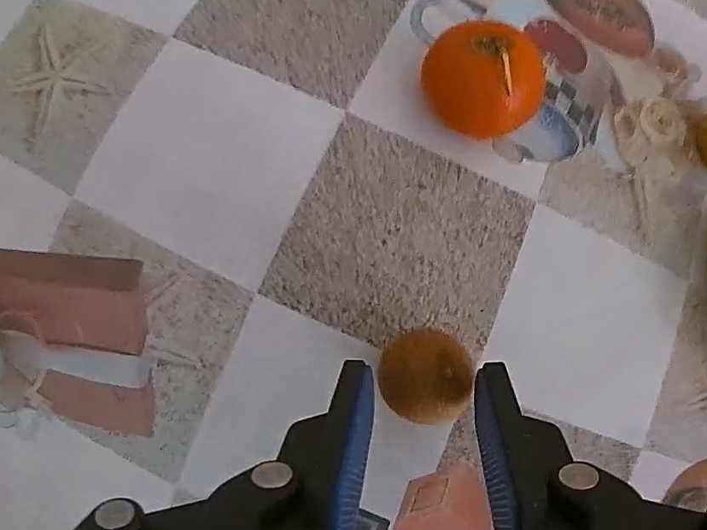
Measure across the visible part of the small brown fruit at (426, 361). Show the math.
Actual size: about 2.7 cm
Endpoints: (426, 326), (426, 425)
Apparent size = 425 - 326 = 99 px
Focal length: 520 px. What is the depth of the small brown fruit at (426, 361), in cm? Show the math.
Distance from the camera = focal length * actual size / apparent size = 520 * 2.7 / 99 = 14.2 cm
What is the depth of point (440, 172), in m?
0.161
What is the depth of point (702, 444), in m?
0.161
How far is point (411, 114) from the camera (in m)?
0.163
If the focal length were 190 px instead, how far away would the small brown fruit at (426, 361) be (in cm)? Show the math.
Distance from the camera = focal length * actual size / apparent size = 190 * 2.7 / 99 = 5.2 cm
